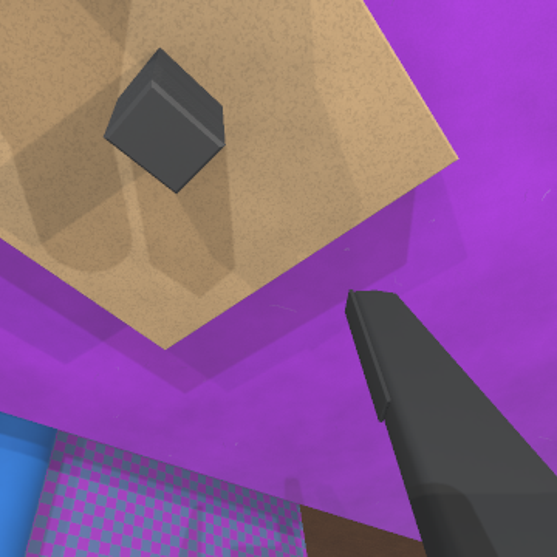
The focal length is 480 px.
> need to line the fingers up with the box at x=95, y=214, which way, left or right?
left
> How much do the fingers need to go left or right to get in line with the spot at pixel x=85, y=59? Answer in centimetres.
2.7 cm to the left
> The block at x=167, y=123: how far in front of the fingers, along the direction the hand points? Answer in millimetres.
around 56 mm
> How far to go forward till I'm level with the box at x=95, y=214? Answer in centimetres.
around 8.6 cm
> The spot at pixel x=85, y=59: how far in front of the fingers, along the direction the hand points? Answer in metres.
around 0.087 m
